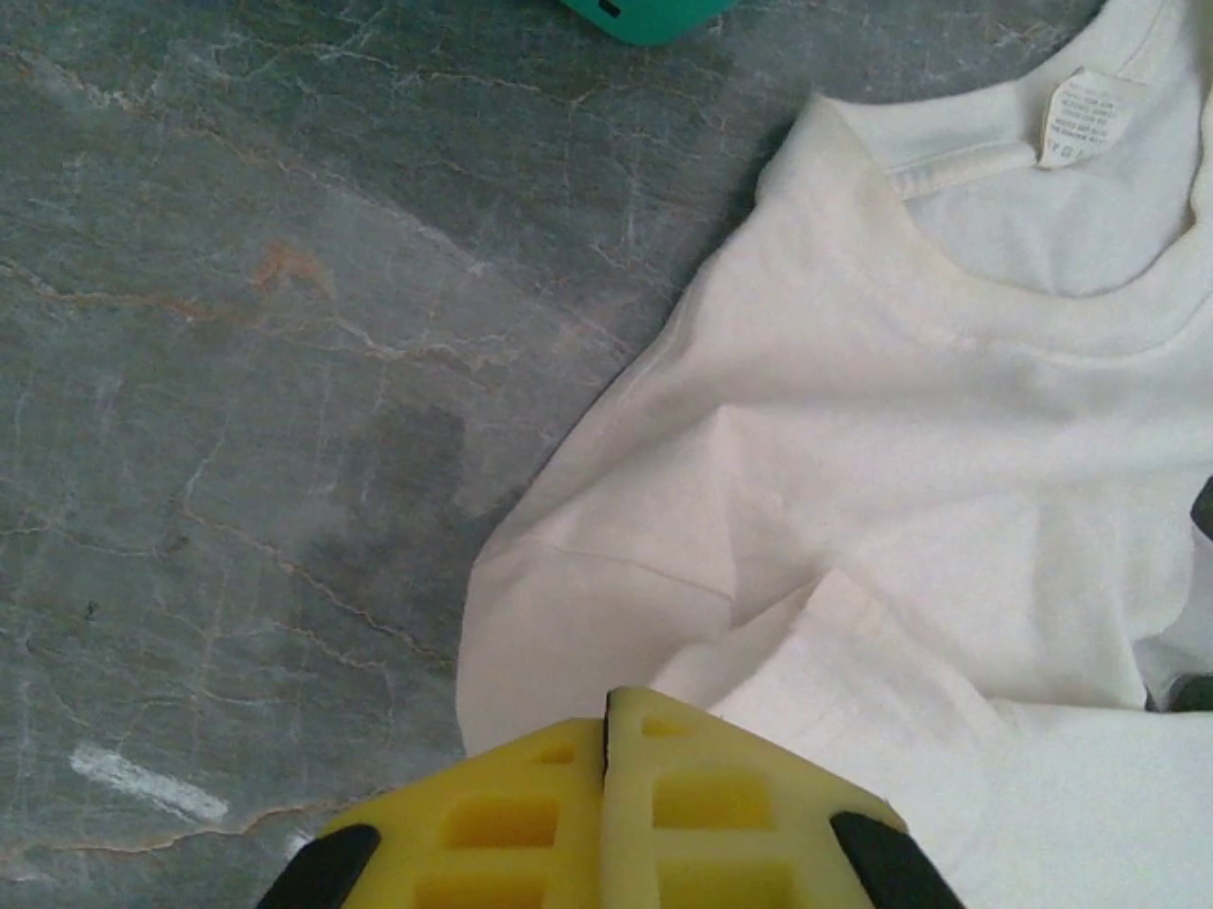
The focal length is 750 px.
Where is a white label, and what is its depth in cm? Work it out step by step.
Position in the image: (1092, 105)
Edge pixels: (1081, 160), (1104, 74)
Span in pixels = √((1104 - 1081)² + (160 - 74)²) = 89 px
Real span ≈ 2.9 cm
Distance = focal length × real span / span in pixels = 750 × 2.9 / 89 = 24.4 cm
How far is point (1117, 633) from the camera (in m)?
0.228
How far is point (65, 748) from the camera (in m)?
0.169
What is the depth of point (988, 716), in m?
0.221
